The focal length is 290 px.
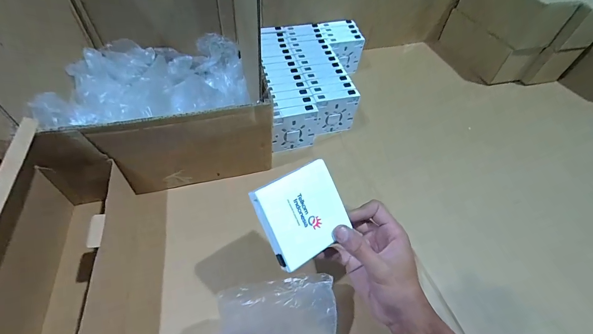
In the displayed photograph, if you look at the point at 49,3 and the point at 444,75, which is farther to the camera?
the point at 444,75

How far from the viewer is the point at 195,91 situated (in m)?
0.481

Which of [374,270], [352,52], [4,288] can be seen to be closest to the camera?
[374,270]

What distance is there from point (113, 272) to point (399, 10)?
2.696 feet

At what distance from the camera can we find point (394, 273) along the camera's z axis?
0.297 meters

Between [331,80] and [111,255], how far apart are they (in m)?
0.442

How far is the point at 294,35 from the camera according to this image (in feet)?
2.054

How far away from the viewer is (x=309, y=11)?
700 millimetres

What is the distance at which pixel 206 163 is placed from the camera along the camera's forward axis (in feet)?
1.495

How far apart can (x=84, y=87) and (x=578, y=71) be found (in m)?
1.094

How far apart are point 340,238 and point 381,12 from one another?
655 millimetres

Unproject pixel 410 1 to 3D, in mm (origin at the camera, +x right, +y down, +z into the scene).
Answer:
(287, -416, 733)

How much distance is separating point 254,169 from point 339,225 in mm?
230

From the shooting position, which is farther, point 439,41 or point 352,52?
point 439,41

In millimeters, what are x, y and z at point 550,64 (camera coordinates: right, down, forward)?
(619, -248, 709)

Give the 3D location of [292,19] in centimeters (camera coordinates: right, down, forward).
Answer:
(-0.9, -35.8, 70.9)

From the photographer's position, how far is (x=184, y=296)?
14.72 inches

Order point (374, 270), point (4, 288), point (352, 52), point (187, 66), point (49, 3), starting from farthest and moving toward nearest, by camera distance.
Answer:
point (352, 52) → point (187, 66) → point (49, 3) → point (4, 288) → point (374, 270)

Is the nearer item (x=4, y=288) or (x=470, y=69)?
(x=4, y=288)

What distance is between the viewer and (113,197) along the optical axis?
0.427 meters

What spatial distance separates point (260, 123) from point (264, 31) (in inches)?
12.08

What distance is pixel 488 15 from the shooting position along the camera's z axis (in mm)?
658

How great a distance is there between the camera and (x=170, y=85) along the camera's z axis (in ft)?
1.659
